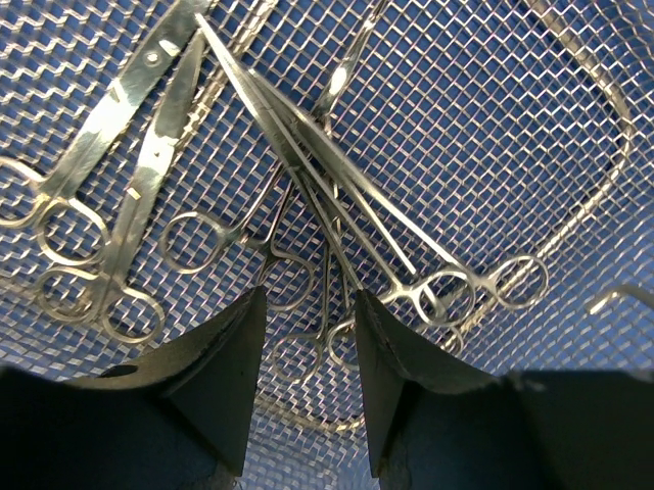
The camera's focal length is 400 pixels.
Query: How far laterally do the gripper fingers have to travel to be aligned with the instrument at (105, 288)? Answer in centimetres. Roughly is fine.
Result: Left: 9 centimeters.
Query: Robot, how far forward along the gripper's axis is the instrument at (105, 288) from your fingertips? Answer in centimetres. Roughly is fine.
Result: 1 centimeter.
